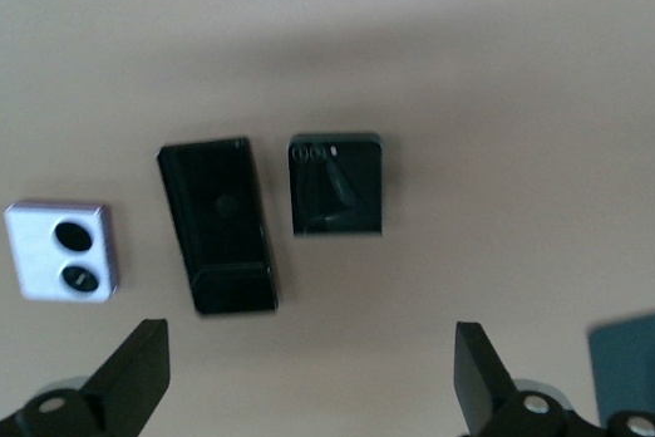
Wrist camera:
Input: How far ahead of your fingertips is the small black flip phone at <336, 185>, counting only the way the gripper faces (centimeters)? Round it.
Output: 22 cm.
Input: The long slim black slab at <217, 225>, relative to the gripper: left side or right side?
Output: Left.
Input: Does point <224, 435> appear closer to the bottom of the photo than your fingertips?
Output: Yes.
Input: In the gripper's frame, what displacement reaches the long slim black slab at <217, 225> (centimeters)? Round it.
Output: Left by 9 cm, down by 2 cm, forward by 23 cm.
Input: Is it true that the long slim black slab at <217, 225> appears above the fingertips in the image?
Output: Yes.
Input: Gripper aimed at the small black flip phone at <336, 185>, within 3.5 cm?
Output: Yes.
